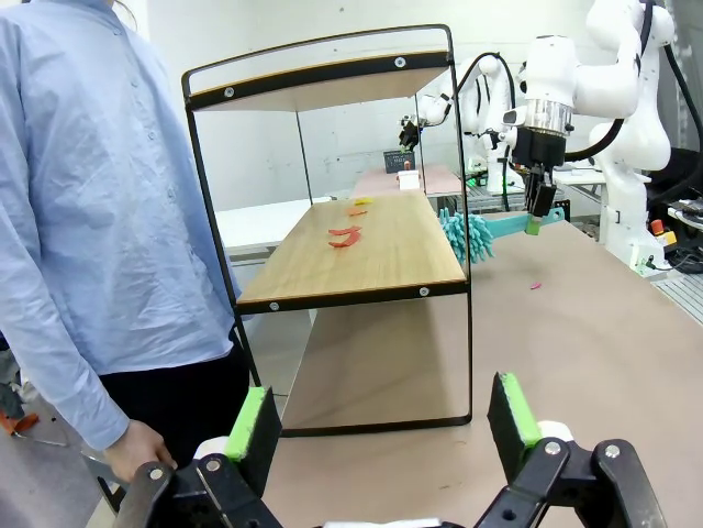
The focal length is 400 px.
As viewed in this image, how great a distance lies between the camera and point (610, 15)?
1.820ft

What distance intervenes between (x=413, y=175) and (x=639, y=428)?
193.1cm

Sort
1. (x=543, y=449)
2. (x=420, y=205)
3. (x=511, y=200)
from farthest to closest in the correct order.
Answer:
(x=511, y=200)
(x=420, y=205)
(x=543, y=449)

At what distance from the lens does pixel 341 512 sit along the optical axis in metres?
0.30

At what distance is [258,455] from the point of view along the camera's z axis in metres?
0.12

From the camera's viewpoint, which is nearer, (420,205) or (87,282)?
(87,282)

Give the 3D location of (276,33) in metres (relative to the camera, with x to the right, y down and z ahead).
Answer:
(-0.684, -2.134, 3.121)

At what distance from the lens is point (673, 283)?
2.615ft

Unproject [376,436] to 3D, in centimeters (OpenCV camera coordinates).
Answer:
(2.5, 16.8, 38.1)

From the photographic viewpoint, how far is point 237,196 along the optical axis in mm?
2806

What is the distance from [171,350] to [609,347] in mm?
578

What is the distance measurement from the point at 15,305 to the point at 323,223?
1.327 ft

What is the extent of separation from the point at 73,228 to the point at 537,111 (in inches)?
26.91

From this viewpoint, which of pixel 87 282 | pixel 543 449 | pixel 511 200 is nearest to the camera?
pixel 543 449

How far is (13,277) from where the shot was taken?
298 millimetres

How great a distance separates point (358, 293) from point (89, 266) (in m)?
0.33

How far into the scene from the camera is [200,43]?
2155 mm

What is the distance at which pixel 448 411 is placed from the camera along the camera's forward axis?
39.9 centimetres

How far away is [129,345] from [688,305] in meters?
1.11

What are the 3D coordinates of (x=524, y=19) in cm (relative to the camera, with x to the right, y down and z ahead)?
(161.3, -234.3, 296.0)

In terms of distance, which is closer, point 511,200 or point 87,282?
point 87,282

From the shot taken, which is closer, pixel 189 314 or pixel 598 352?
pixel 598 352

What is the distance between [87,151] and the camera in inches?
15.01
